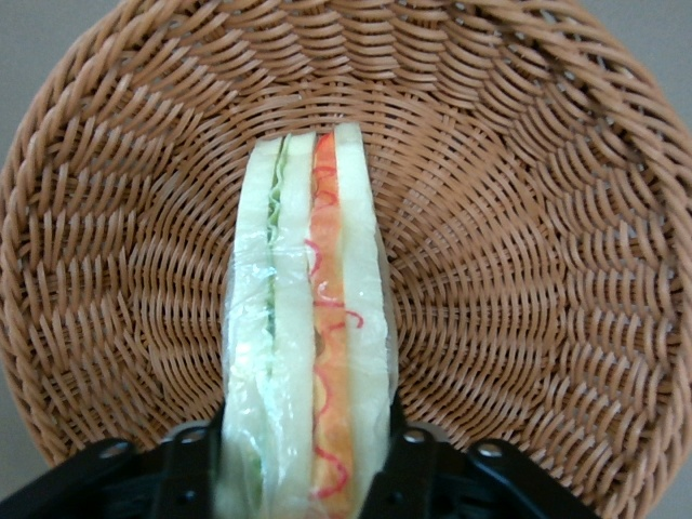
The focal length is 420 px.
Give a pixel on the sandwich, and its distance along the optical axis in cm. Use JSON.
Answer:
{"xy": [314, 325], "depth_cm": 13.0}

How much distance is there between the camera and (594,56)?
0.14 m

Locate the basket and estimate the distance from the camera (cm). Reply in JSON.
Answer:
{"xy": [519, 270], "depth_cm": 19.8}

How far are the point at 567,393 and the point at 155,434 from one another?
210mm

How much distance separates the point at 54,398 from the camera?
0.20 meters

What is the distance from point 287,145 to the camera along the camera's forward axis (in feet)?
0.55

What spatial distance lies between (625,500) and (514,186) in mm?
138

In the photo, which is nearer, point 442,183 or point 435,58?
point 435,58

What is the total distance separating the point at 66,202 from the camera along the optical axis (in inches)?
7.25

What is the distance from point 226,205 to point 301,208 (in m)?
0.07

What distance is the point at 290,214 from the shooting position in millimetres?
148

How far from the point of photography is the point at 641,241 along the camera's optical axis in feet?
0.53

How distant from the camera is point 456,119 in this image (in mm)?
189

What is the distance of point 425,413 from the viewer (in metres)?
0.22

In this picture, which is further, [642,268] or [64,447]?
[64,447]

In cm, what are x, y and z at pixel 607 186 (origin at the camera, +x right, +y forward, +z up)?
(10.2, 16.5, 3.1)

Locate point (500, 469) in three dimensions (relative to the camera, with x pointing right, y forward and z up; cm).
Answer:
(3.6, 10.0, -4.9)

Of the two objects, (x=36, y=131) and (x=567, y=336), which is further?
(x=567, y=336)

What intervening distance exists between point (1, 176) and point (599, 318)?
0.847 feet
